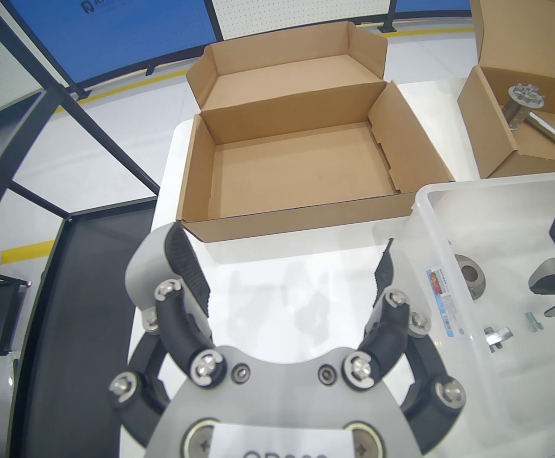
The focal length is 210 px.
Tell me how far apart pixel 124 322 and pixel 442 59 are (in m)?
2.092

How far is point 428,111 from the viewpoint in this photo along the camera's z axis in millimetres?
366

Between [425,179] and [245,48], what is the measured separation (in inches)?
17.43

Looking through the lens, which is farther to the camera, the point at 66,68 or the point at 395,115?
the point at 66,68

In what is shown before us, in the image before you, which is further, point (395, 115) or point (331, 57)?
point (331, 57)

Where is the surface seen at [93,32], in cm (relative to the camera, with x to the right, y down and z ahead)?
(-125.6, -139.5, 129.0)

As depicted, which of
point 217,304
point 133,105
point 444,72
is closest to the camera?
point 217,304

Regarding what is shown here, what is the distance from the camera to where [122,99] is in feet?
4.855

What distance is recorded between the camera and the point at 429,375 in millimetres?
69

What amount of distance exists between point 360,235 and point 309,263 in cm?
7.9

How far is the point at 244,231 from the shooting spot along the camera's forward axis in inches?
10.87

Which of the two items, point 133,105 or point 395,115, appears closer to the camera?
point 395,115

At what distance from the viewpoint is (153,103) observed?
1.387m

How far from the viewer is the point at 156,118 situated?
1.287 metres

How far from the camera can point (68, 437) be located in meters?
0.319

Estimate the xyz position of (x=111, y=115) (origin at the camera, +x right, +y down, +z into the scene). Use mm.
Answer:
(-1131, -809, 1390)

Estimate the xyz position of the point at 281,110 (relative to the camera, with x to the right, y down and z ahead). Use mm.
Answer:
(16, -199, 341)

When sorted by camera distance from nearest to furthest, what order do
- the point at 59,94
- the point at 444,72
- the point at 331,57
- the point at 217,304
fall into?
1. the point at 217,304
2. the point at 59,94
3. the point at 331,57
4. the point at 444,72

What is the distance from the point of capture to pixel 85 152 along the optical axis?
1.243m

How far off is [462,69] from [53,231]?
2.544m

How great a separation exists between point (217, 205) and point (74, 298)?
0.444 m

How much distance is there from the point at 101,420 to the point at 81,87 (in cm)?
228.6

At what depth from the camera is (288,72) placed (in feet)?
1.324
